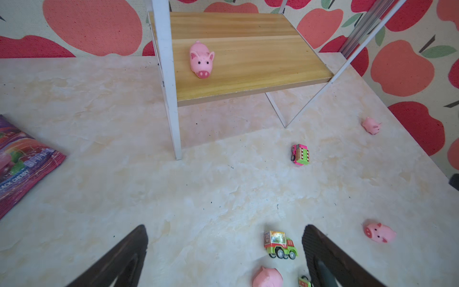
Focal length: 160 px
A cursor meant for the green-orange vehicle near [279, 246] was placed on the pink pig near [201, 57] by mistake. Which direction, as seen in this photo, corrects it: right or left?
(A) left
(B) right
(B)

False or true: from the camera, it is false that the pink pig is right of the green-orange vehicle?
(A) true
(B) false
(A)

